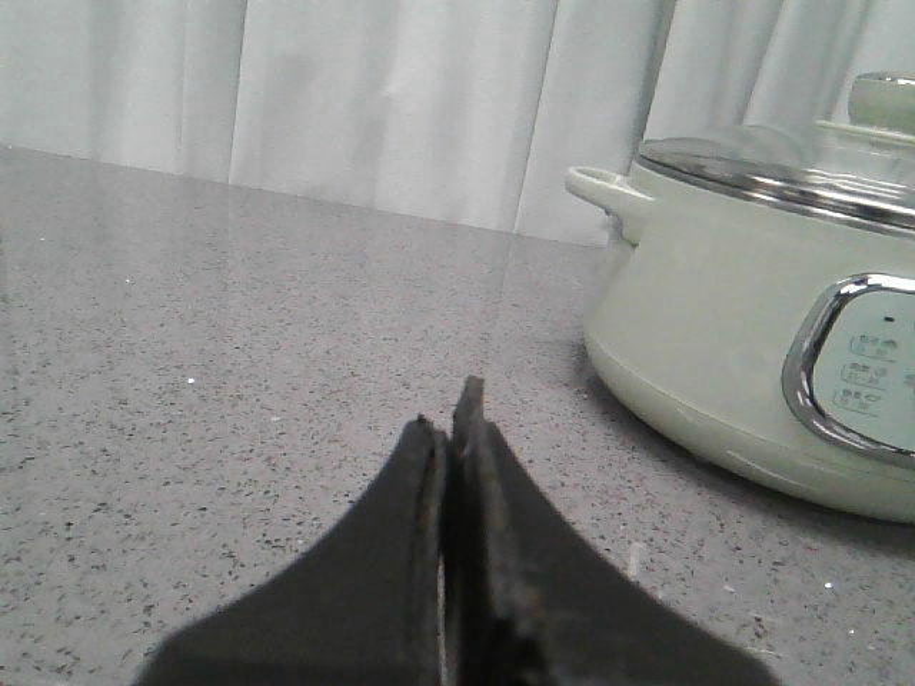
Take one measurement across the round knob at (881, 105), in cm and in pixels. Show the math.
Actual size ≈ 2.7 cm
Endpoints: (881, 72), (881, 129)
Apparent size = 129 - 72 = 57 px
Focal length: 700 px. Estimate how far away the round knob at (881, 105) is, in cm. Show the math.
Distance = focal length × actual size / apparent size = 700 × 2.7 / 57 = 33.2 cm
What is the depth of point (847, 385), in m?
0.277
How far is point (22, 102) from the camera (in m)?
0.747
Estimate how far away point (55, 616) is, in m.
0.199
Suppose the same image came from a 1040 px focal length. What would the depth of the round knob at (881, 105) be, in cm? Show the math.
Distance = focal length × actual size / apparent size = 1040 × 2.7 / 57 = 49.3 cm
